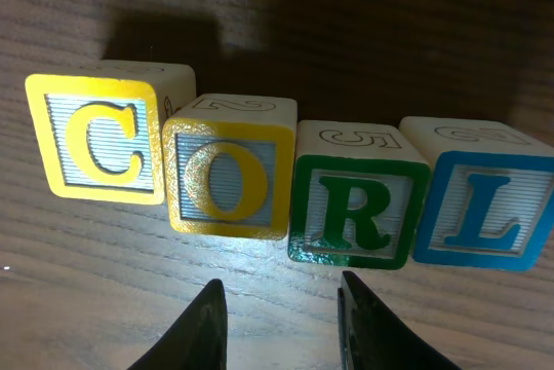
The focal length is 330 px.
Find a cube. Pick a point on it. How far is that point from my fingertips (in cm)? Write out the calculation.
Where the fingertips would meet: pixel (273, 306), depth: about 9.5 cm
Cube: pixel (504, 179), depth: about 7.3 cm
Forward = object depth - fingertip depth = 7.3 - 9.5 = -2.2 cm
Right of the fingertips: about 5.1 cm
Down from the fingertips: about -3.6 cm
Total distance = sqrt(forward^2 + right^2 + down^2) = sqrt((-2.2)^2 + 5.1^2 + (-3.6)^2) = 6.6 cm
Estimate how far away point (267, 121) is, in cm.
7.3
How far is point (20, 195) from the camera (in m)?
0.12
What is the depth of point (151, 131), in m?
0.07
